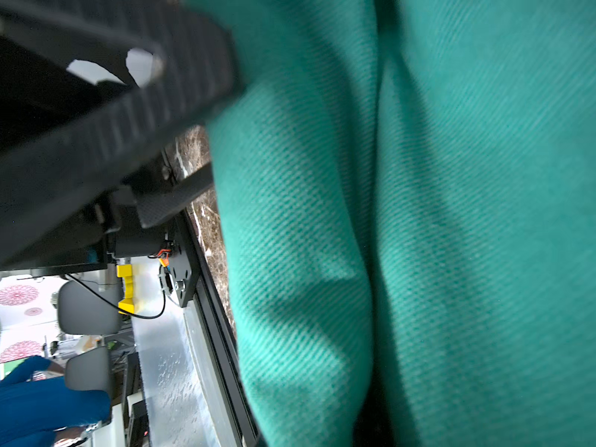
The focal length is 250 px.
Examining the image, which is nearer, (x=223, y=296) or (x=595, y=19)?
(x=595, y=19)

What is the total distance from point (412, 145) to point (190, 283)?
29.3 centimetres

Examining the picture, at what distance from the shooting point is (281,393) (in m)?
0.056

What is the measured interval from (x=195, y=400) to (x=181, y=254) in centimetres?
16.3

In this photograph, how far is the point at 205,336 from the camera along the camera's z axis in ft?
0.909

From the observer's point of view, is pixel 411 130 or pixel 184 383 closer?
pixel 411 130

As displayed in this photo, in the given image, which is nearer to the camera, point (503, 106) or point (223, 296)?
point (503, 106)

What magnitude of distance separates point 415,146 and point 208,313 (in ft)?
0.880

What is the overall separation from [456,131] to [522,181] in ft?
0.056

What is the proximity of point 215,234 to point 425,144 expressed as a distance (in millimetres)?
228

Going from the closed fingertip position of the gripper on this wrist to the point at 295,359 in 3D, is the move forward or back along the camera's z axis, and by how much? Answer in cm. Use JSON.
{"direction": "back", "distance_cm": 3.9}

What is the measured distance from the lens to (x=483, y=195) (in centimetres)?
5.2

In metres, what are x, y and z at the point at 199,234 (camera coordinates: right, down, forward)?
(-0.109, 0.012, 0.292)

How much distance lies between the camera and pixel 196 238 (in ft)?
0.983

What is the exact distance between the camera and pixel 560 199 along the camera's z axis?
0.044 meters

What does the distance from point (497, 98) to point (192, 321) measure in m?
0.340

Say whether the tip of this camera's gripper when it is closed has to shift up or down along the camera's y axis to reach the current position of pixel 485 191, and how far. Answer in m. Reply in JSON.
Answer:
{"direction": "up", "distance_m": 0.059}

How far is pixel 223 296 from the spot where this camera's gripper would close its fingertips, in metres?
0.167

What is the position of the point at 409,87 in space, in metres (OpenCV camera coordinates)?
(0.029, -0.033, 0.063)

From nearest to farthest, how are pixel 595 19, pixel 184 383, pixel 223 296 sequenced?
pixel 595 19 → pixel 223 296 → pixel 184 383

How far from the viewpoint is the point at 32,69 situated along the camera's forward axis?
9.4cm

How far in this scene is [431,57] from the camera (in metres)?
0.059

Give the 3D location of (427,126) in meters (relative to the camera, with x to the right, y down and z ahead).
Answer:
(0.032, -0.022, 0.060)

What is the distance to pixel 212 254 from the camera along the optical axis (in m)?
0.264

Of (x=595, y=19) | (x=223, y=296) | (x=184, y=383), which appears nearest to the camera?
(x=595, y=19)

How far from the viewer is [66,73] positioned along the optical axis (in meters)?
0.107

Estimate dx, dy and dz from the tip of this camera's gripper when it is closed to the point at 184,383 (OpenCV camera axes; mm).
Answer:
(-155, 142, 243)
